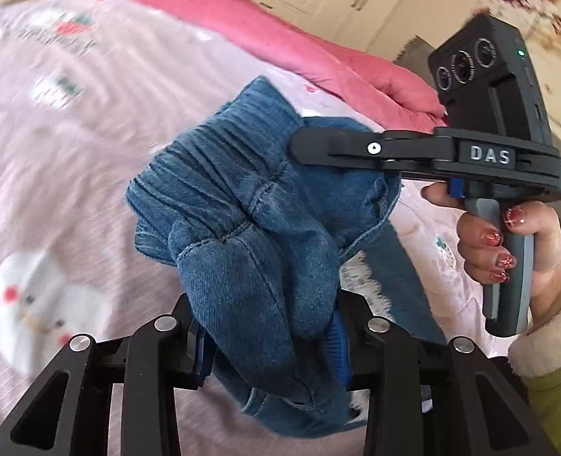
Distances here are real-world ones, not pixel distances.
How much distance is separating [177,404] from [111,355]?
0.352ft

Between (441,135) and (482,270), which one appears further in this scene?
(482,270)

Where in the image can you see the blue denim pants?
[252, 230]

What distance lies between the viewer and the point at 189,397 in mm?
153

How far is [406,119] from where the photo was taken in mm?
1021

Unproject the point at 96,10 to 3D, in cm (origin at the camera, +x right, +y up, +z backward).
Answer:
(-42.9, 49.6, -42.9)

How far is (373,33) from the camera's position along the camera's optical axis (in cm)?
245.9

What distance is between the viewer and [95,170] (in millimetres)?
209

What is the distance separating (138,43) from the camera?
1.321ft

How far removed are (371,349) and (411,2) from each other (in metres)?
3.408

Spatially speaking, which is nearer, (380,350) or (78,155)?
(380,350)

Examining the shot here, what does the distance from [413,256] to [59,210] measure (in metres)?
0.425

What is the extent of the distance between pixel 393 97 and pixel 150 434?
1364 mm

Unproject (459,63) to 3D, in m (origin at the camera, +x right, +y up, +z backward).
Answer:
(0.111, 0.096, -0.131)

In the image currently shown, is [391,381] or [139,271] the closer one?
[391,381]

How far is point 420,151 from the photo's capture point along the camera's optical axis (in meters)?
0.110

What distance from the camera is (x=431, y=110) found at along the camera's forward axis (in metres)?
1.151

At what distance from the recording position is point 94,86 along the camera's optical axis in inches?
10.77
